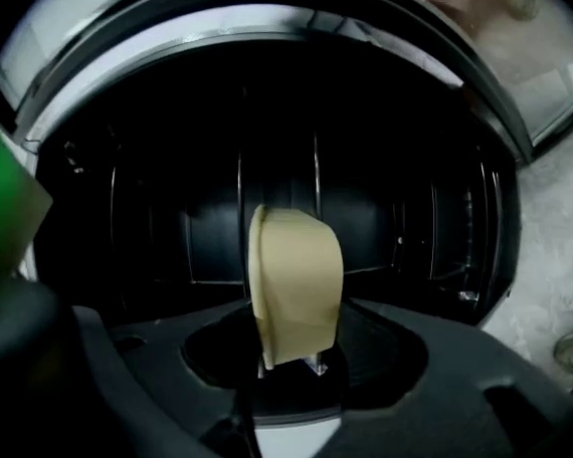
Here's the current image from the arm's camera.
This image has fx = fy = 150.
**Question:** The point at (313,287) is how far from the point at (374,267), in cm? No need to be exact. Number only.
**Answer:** 37

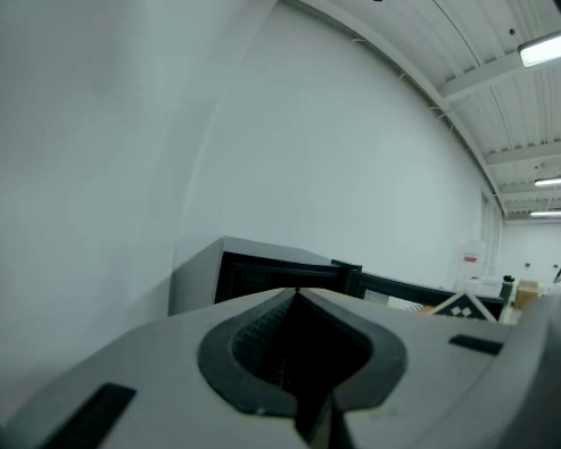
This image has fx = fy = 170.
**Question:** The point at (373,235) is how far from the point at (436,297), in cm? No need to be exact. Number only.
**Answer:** 74

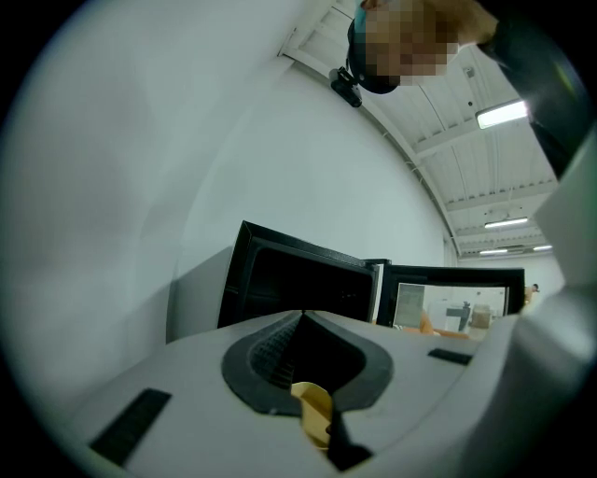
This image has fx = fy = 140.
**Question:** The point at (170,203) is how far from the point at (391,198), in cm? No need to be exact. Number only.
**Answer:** 156

